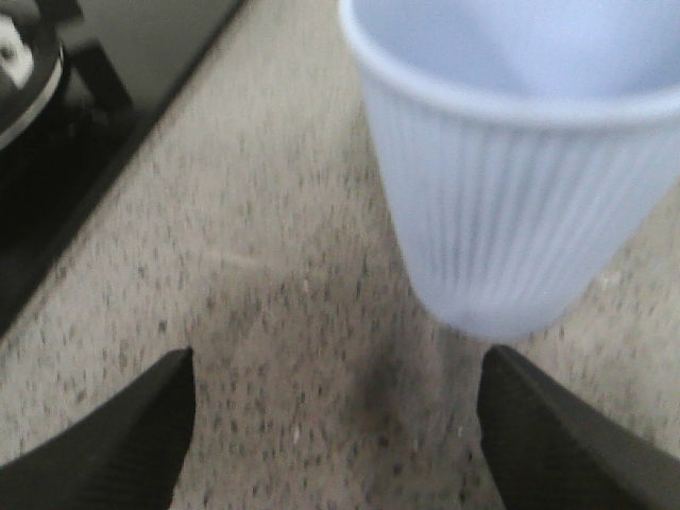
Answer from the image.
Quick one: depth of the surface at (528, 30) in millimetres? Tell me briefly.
Close to 147 millimetres.
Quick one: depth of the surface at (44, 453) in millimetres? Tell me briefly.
Close to 74 millimetres.
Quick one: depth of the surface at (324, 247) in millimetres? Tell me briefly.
Close to 203 millimetres.
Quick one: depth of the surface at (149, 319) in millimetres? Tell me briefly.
Close to 192 millimetres.
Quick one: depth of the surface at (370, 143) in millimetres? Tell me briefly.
Close to 236 millimetres.
